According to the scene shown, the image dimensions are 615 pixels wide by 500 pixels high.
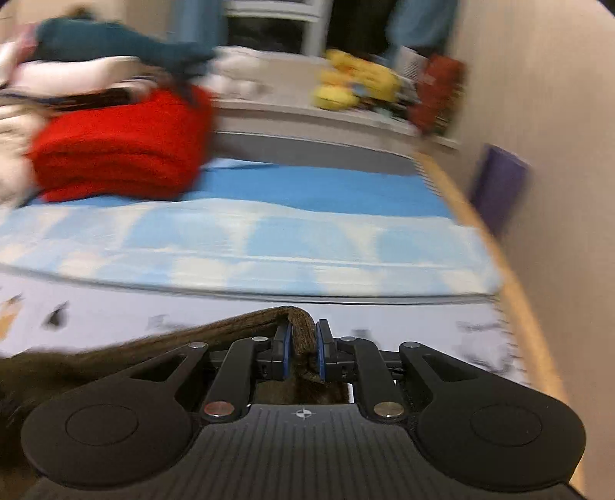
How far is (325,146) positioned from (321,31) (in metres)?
1.150

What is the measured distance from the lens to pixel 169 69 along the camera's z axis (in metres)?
0.649

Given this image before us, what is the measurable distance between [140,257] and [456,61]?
1.336m

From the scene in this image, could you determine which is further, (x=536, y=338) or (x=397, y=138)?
(x=397, y=138)

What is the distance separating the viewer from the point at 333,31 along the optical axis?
1.483 meters

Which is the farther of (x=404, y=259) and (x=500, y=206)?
(x=500, y=206)

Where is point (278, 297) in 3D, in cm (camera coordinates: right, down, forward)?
(-5.3, 7.8, 55.1)

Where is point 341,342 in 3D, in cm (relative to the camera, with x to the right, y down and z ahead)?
(1.3, 3.0, 9.9)

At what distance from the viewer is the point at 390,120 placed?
3.650ft

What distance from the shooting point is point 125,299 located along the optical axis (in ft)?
1.599

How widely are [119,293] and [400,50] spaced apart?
1703 mm

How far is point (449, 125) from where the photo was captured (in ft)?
3.545

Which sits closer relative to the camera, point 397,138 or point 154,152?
point 154,152

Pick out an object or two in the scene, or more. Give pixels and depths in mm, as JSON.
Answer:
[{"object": "bed", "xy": [292, 239], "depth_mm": 671}]

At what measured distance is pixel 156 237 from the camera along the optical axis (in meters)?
0.609

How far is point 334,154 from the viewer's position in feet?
3.444

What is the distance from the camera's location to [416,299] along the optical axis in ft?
1.942

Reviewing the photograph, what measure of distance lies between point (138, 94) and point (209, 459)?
0.889 m
